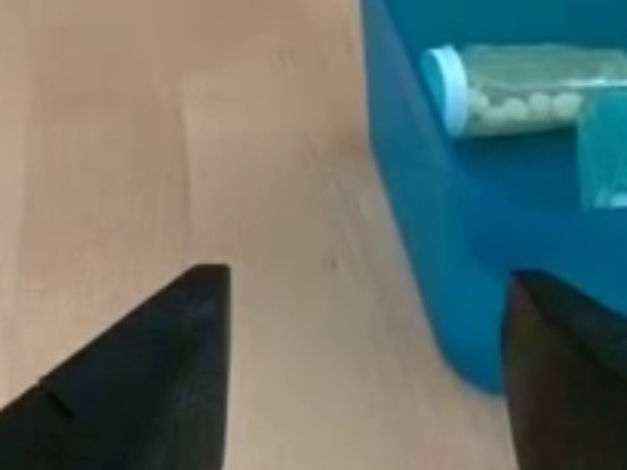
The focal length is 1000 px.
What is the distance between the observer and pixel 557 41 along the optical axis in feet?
1.01

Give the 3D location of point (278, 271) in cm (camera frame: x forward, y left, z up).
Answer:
(26.5, 1.0, -0.9)

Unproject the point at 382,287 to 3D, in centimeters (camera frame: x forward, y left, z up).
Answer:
(26.3, -1.8, -1.3)

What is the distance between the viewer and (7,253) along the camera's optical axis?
26.4 cm

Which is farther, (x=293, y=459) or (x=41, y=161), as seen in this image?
(x=41, y=161)

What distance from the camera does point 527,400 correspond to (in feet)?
0.32

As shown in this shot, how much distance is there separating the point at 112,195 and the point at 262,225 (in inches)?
1.76

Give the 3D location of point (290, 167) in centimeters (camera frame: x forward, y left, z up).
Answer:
(29.6, 0.7, 2.0)

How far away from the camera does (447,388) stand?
24.2cm

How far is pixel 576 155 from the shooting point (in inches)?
11.74

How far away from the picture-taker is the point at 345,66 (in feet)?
1.09

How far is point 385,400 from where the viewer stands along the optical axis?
0.24m

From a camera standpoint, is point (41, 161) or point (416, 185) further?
point (41, 161)

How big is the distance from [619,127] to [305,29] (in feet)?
0.39

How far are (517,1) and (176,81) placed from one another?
112mm

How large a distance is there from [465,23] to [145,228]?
11.2cm

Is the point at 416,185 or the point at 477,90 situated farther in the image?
the point at 477,90

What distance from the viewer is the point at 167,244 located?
27.0 cm

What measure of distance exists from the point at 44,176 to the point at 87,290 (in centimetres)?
4.8

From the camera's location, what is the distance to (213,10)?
1.161 ft

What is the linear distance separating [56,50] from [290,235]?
11.7 cm
